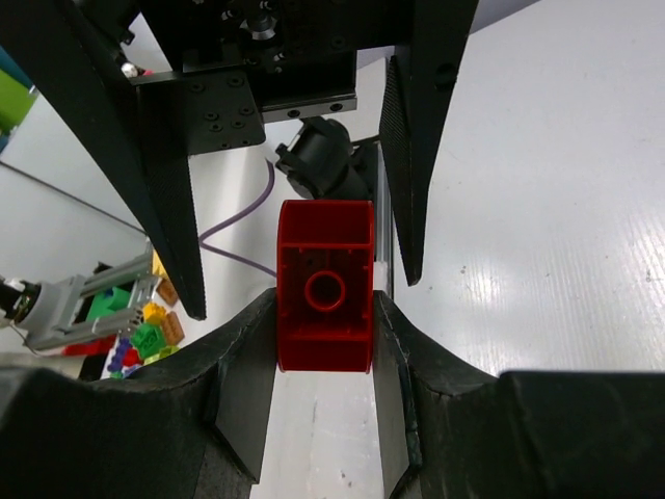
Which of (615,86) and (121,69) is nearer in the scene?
(121,69)

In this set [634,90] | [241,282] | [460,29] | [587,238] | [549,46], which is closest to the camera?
[460,29]

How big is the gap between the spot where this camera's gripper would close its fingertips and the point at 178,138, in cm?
9.6

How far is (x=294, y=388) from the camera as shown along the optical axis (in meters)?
0.498

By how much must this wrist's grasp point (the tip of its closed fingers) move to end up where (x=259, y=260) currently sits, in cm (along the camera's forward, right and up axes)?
(50.3, -12.5, -0.2)

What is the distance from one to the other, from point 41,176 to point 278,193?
1.985m

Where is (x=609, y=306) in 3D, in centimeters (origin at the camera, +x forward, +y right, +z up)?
(34.5, 23.0, -5.0)

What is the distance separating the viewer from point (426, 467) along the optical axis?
0.062 metres

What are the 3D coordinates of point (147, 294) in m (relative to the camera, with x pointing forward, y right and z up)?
(0.781, -0.373, -0.091)

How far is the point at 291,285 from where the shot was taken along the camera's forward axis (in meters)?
0.136

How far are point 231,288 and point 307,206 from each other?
552 mm

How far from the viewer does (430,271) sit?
1.519 ft

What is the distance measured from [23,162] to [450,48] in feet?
8.203

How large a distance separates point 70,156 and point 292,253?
8.369 feet

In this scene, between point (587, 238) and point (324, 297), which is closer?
point (324, 297)

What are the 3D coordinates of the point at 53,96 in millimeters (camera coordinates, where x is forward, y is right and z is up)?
(118, -84, 44)

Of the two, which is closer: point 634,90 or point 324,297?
point 324,297

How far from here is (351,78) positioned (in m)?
0.178

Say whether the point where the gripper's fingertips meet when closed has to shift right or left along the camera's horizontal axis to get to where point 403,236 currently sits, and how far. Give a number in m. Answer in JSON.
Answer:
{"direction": "right", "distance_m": 0.030}

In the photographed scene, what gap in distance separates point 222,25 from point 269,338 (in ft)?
0.357

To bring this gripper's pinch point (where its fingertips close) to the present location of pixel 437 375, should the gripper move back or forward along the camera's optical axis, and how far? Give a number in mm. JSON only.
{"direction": "back", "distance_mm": 77}

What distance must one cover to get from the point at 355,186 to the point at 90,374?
80.0 cm

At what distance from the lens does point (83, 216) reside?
2198 millimetres

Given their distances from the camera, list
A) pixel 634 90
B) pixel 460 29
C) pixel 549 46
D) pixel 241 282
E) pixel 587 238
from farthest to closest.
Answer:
pixel 241 282, pixel 549 46, pixel 634 90, pixel 587 238, pixel 460 29

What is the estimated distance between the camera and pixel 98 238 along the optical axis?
2.247 meters

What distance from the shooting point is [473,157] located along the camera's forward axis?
1.648 feet

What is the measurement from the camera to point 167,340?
0.686 m
